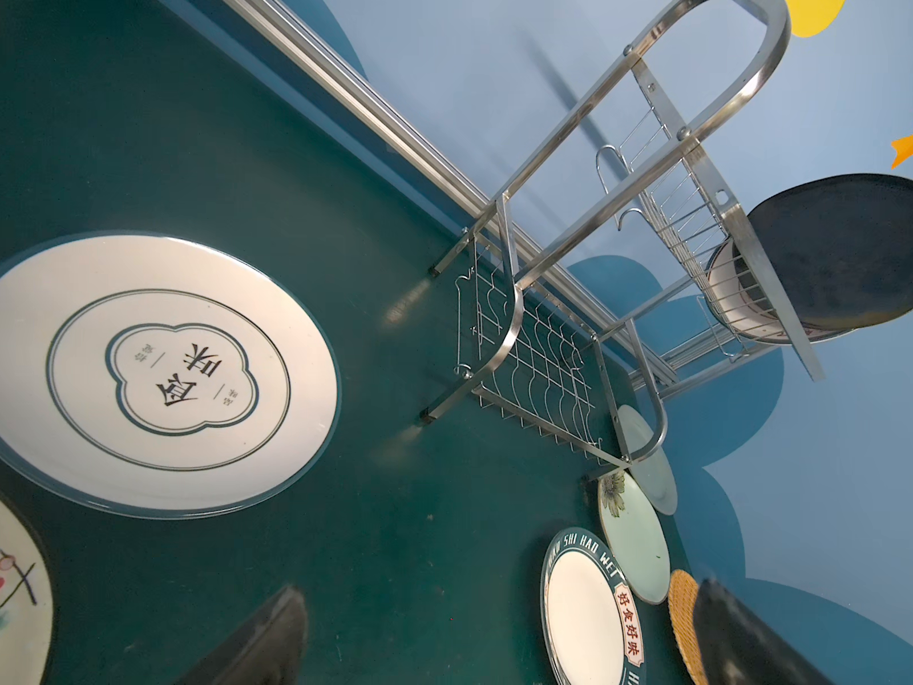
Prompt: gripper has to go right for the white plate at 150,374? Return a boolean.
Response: False

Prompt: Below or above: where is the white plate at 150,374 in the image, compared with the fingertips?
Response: Above

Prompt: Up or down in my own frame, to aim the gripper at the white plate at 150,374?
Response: Down

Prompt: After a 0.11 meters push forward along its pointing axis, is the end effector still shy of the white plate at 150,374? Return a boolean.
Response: True

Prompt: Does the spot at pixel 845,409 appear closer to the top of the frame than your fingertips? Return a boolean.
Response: True

